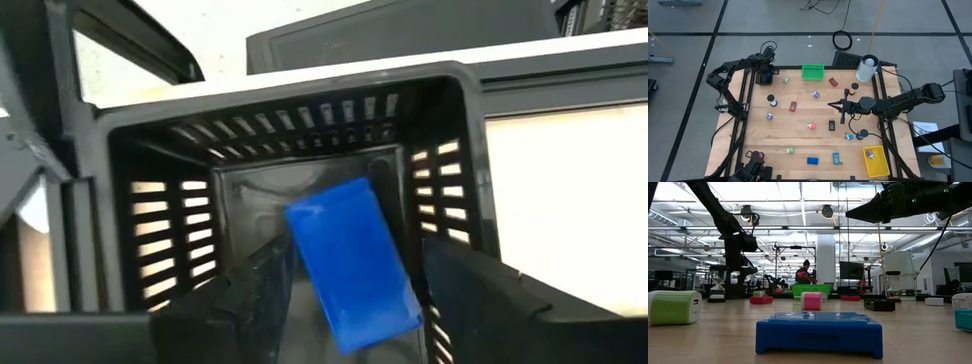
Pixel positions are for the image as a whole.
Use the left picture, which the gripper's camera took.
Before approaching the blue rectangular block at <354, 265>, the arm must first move 0 cm to the left and 1 cm down.
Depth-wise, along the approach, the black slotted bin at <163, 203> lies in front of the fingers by 1 cm.
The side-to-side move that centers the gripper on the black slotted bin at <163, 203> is 7 cm to the left.
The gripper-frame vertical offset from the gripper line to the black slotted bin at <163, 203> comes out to 1 cm up.
